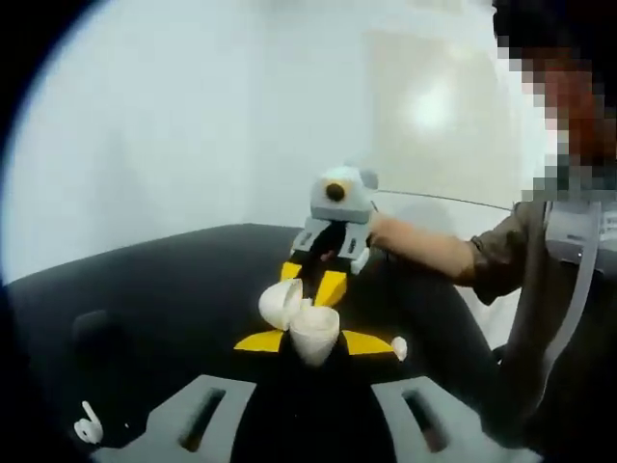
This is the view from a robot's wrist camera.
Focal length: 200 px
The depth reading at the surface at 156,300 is 17.2 cm.
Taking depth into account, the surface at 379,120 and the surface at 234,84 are 59.7 cm apart.
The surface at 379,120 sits 61.3 cm from the camera.
